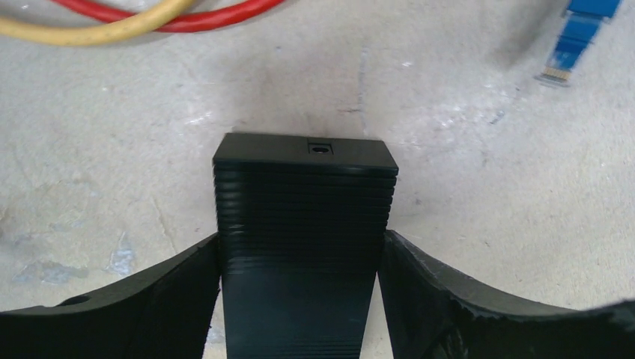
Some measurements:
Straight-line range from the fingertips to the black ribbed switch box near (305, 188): 1.5 inches.
